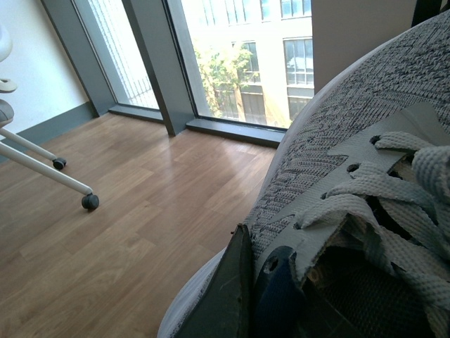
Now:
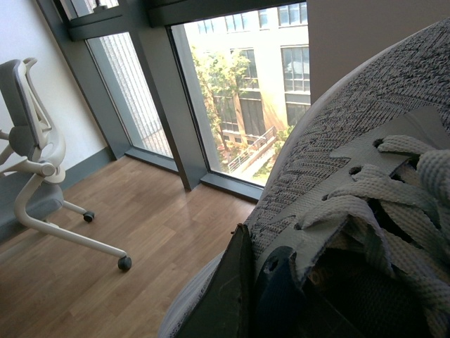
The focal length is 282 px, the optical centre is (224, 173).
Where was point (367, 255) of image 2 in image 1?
on the gripper
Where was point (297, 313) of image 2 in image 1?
on the gripper
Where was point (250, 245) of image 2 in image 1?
on the gripper
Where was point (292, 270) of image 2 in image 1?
on the gripper
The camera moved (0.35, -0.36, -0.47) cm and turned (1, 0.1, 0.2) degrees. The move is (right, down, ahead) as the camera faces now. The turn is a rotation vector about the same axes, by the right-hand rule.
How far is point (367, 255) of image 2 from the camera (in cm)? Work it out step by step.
Match in image 1: it moves with the camera, so can't triangulate
Depth ≈ 7.8 cm
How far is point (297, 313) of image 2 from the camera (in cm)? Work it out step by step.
Match in image 1: it moves with the camera, so can't triangulate
Depth ≈ 6.2 cm
